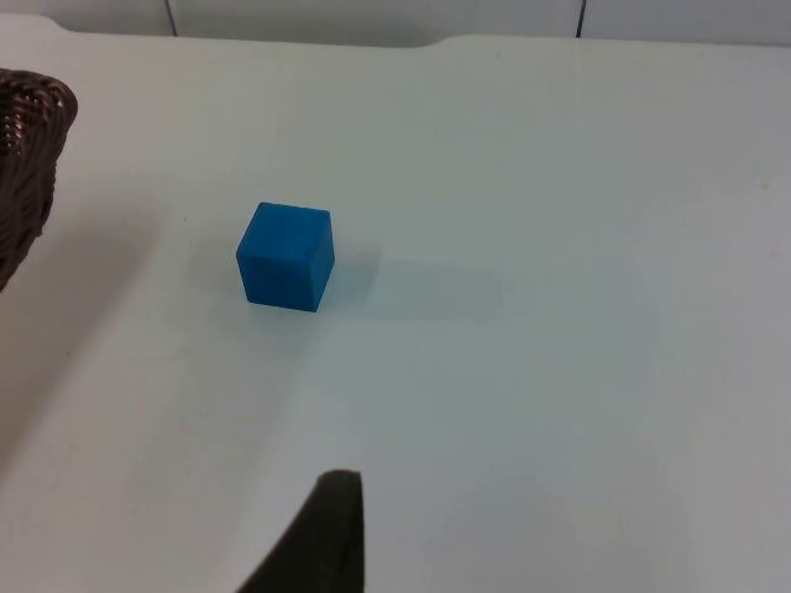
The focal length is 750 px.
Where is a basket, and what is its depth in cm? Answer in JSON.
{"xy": [27, 148], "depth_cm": 37.9}
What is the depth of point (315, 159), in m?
0.613
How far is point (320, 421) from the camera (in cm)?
45.0
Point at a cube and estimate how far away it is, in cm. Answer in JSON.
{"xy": [286, 258], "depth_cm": 47.4}
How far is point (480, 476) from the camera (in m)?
0.424
